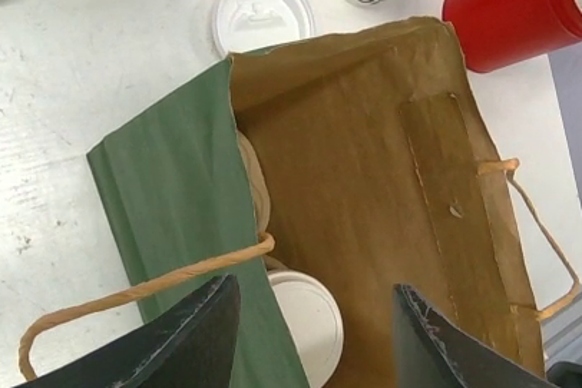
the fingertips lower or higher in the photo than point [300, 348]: higher
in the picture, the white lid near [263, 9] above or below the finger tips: above
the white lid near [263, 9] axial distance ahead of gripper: 14.6 inches
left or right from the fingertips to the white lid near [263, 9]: left
